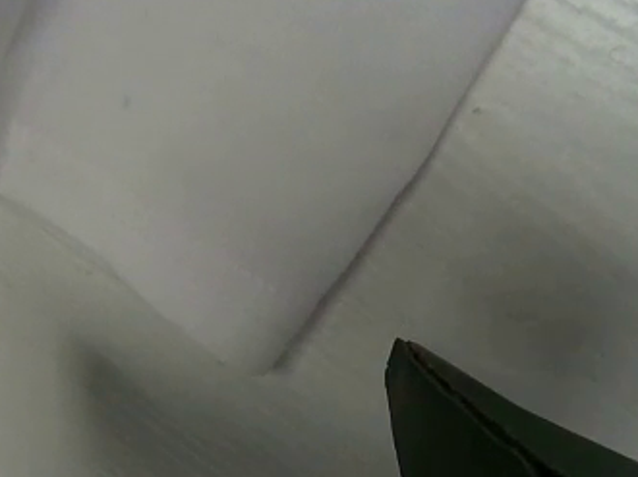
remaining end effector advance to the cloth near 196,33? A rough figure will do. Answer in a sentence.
Ignoring sideways offset, the cloth near 196,33 is ahead of the fingertips along the gripper's pointing direction by 6 cm.

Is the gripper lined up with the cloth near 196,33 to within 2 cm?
no

